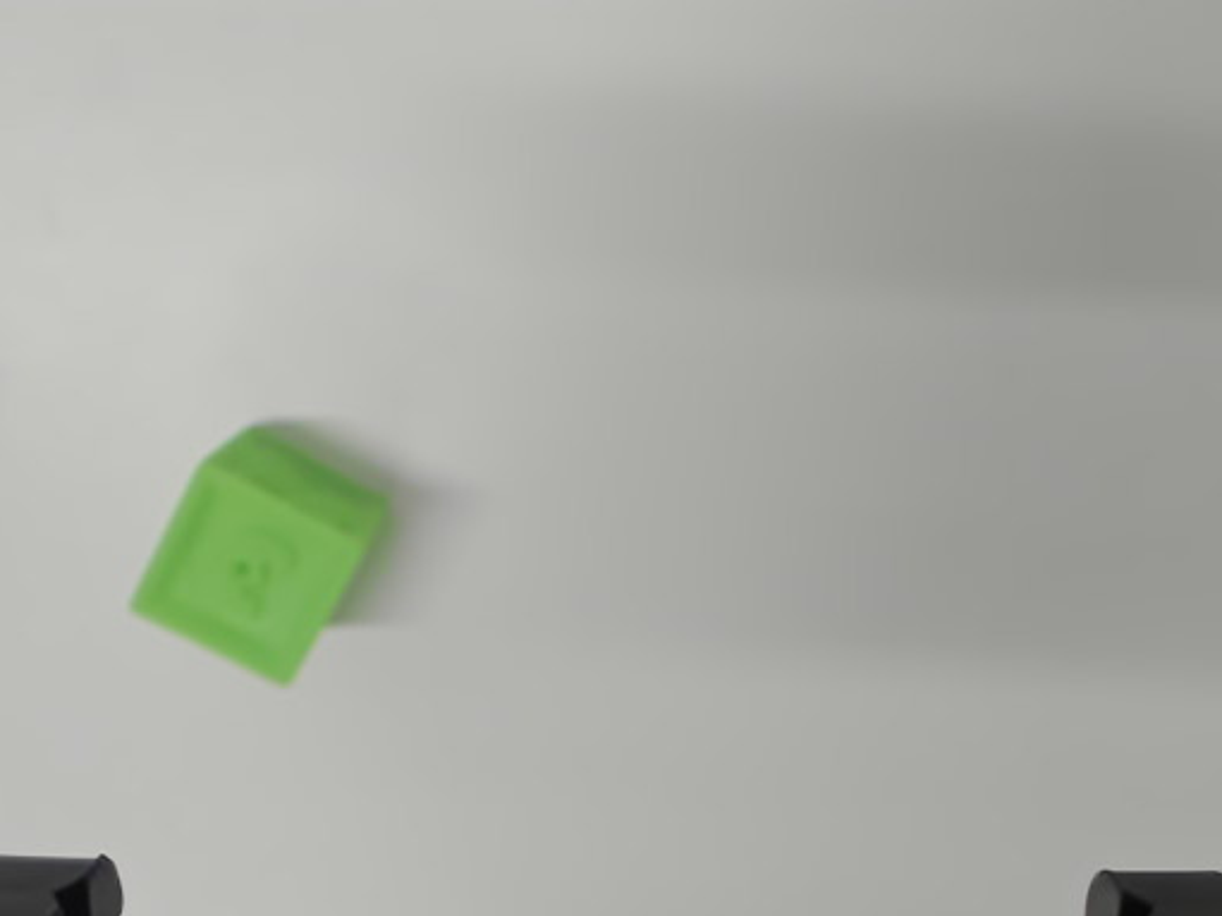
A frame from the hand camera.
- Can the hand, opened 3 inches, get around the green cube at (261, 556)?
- Yes
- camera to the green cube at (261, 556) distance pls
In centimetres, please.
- Depth: 37.4 centimetres.
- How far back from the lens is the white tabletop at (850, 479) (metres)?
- Its depth is about 0.423 metres.
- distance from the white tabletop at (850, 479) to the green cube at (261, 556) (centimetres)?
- Approximately 19.8 centimetres.
